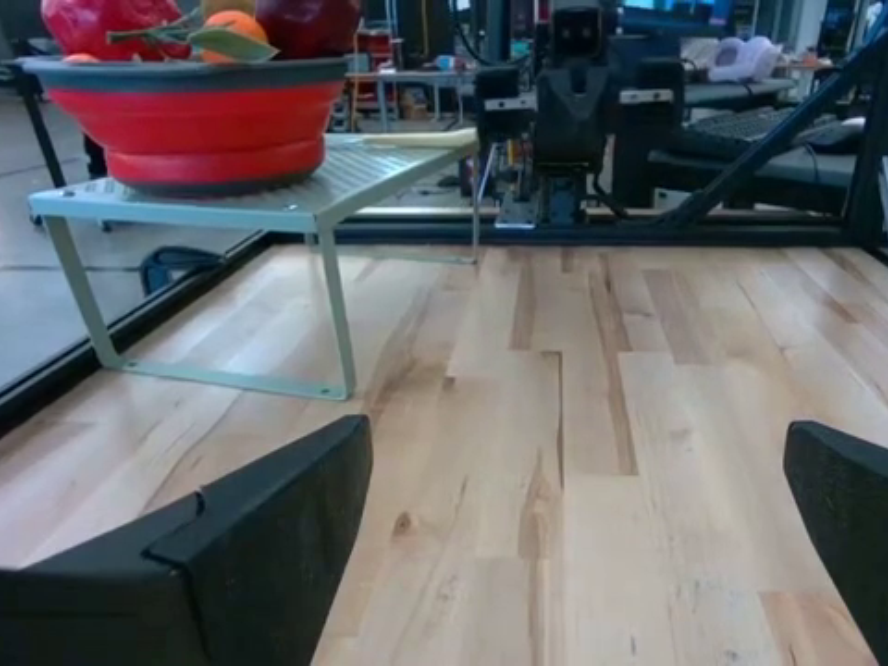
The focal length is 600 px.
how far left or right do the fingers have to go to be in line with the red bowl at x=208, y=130 8.8 inches to the left
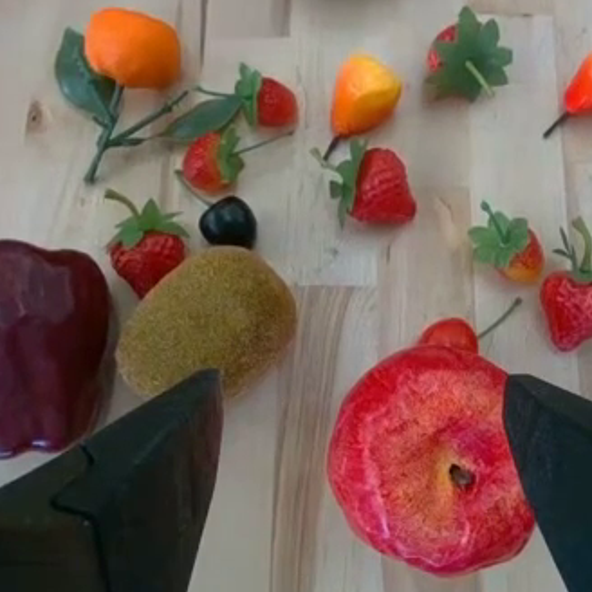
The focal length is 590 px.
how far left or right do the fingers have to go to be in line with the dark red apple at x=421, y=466 1.0 inches to the right
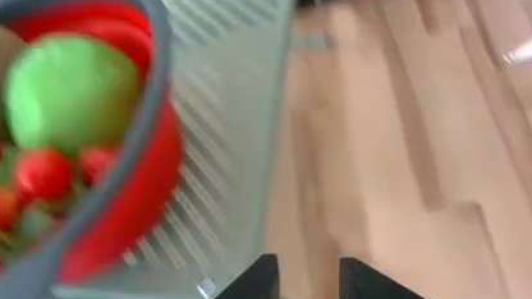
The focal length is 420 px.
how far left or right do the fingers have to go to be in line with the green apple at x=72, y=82 4.3 inches to the left
